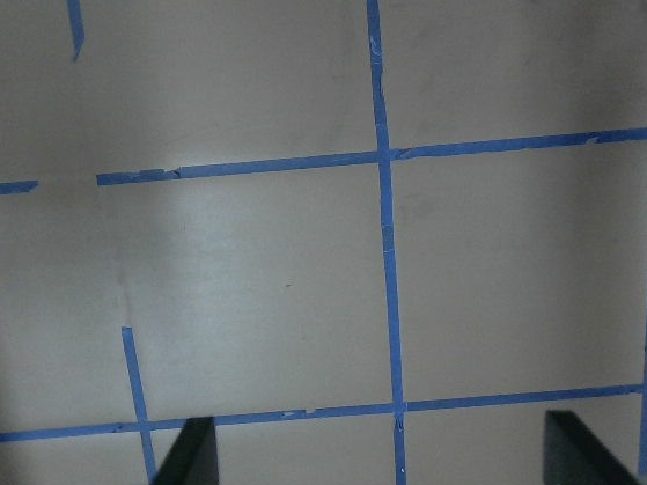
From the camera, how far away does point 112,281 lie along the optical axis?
19.52 inches

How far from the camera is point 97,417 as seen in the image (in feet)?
1.736

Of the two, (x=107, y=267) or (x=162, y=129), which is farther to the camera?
(x=107, y=267)

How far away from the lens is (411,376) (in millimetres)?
511

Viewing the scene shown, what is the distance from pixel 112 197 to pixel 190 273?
3.74 inches

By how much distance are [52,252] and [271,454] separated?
0.280 m

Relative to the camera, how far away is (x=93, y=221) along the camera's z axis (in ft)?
1.584

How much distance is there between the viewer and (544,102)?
0.448m

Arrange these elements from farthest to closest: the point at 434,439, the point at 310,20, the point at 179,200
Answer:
the point at 434,439 > the point at 179,200 > the point at 310,20

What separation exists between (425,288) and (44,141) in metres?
0.358

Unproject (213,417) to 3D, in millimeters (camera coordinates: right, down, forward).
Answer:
(-106, 168, 525)

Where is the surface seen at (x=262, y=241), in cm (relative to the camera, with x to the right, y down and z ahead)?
(-5.5, -0.1, 48.3)

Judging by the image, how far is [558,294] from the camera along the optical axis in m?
0.488

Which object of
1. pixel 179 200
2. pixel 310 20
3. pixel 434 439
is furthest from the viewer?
pixel 434 439

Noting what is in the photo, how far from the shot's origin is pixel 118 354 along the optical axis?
51.3 cm

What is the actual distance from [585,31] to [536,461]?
0.400m

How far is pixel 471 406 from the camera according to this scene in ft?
1.695

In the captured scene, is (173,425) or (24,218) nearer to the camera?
(24,218)

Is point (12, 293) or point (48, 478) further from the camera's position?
point (48, 478)

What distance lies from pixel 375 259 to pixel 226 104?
0.614 feet

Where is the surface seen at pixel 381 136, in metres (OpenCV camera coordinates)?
(0.050, -0.091, 0.459)

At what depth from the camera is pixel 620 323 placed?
0.493 metres

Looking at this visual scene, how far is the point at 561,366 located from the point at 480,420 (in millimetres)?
93
